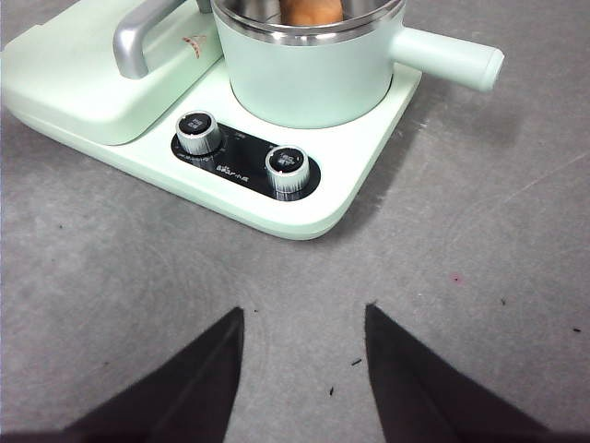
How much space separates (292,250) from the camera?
357mm

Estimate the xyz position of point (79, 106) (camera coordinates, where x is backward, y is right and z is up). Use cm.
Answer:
(-33.9, -18.1, 9.2)

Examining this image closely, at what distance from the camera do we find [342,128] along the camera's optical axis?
0.359 meters

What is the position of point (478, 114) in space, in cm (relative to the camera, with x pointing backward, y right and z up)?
(-44.1, 18.6, 11.1)

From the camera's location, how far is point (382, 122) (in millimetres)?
362

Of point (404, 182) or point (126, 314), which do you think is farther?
point (404, 182)

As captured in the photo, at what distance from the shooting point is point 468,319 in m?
0.317

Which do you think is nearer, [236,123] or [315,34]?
[315,34]

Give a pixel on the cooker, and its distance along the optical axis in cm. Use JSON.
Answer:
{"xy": [304, 198], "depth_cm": 31.8}

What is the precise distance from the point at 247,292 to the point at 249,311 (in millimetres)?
17

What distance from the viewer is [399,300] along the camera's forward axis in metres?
0.328

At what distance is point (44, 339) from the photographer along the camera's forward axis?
32.1cm

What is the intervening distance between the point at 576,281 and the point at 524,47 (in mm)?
313

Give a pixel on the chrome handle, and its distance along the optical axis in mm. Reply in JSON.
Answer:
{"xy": [139, 32], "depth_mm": 334}

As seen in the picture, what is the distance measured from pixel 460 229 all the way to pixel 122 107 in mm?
302

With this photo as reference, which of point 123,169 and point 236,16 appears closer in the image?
point 236,16

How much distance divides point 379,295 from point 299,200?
100 millimetres

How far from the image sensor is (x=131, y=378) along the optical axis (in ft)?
0.991

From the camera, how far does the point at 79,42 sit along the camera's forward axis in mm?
389

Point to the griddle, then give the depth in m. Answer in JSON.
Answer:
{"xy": [84, 84], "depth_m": 0.352}
